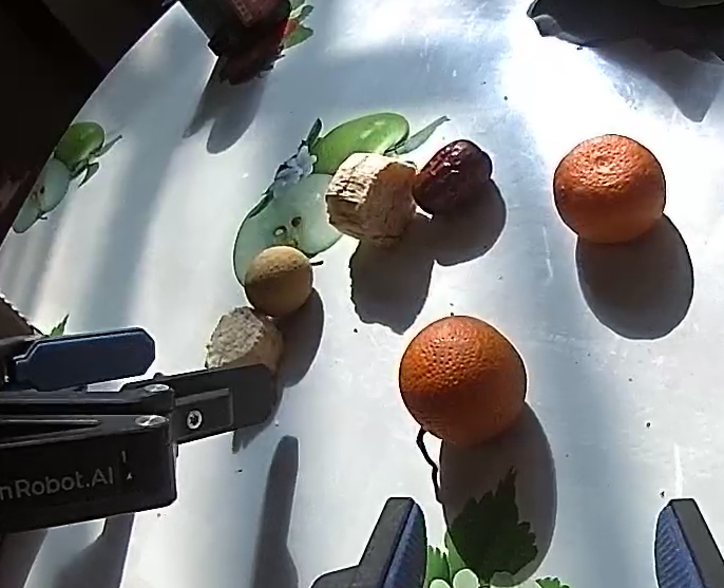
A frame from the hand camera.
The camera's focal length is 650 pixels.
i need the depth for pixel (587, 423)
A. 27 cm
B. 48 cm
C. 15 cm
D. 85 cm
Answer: C. 15 cm
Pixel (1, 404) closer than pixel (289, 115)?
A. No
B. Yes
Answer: B. Yes
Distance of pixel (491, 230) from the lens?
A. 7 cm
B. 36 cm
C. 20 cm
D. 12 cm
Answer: C. 20 cm
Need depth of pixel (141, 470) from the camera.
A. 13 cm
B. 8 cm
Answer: A. 13 cm
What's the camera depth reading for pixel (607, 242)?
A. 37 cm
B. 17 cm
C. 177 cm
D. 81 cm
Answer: B. 17 cm
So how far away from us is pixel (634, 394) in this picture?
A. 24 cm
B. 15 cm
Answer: B. 15 cm
